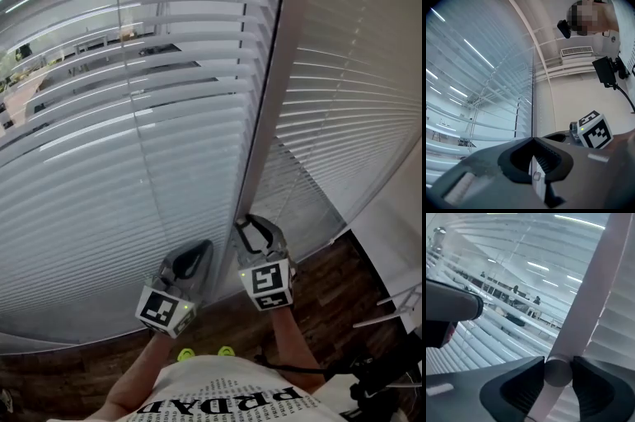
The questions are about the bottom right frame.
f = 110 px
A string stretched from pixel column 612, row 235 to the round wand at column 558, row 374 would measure 184 mm.
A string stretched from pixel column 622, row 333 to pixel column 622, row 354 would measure 31 mm.
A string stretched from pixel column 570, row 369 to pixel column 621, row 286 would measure 127 mm.
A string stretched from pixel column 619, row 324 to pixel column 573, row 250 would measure 134 mm.
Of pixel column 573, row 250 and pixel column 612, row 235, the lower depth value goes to pixel column 612, row 235.
